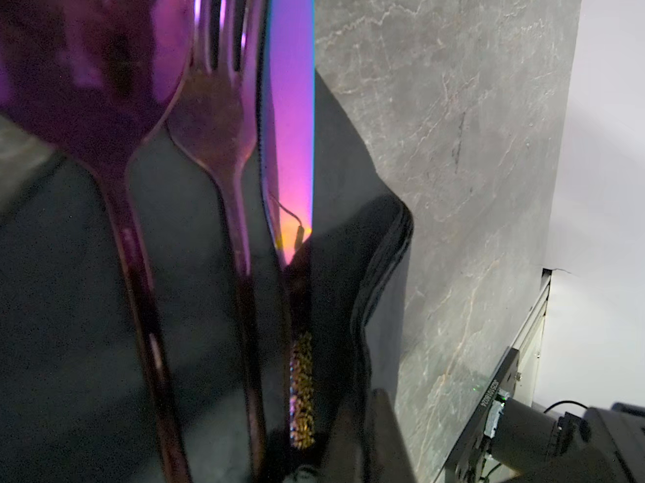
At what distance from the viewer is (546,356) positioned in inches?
23.65

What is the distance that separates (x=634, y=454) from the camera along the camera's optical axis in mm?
107

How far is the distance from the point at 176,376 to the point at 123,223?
1.61 inches

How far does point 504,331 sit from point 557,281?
269mm

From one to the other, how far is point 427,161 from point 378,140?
45mm

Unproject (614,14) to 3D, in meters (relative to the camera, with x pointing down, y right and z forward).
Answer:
(-0.282, 0.389, 0.385)

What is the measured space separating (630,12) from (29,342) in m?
0.62

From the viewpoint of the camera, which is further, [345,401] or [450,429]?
[450,429]

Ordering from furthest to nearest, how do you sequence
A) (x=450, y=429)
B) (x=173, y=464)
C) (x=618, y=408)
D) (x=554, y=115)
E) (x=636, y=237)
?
(x=636, y=237), (x=554, y=115), (x=450, y=429), (x=618, y=408), (x=173, y=464)

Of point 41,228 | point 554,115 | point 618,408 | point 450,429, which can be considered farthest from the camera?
point 554,115

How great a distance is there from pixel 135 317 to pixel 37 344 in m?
0.02

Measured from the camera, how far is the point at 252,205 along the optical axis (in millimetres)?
99

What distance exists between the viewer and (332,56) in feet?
0.36

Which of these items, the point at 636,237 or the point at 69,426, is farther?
the point at 636,237

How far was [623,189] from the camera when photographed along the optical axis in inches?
17.09

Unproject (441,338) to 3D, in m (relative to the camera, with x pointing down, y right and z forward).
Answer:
(0.063, 0.085, 0.228)

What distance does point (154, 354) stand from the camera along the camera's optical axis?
8.8 centimetres

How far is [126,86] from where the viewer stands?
0.07m

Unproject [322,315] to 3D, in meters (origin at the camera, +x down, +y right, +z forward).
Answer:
(0.026, 0.001, 0.129)

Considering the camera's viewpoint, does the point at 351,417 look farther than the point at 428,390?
No

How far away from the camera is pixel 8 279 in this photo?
68mm

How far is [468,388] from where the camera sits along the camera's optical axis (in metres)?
0.30

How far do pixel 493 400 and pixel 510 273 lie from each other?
0.427 ft
